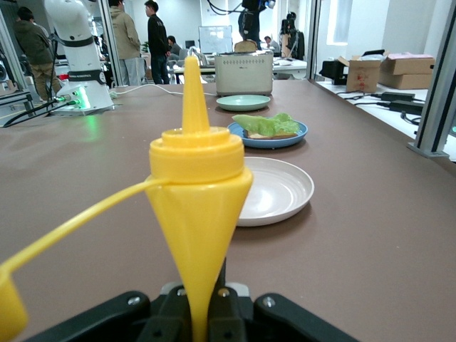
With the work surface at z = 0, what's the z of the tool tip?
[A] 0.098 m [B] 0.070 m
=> [A]
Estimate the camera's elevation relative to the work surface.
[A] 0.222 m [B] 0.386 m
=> [A]
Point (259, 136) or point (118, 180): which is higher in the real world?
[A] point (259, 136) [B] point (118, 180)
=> [A]
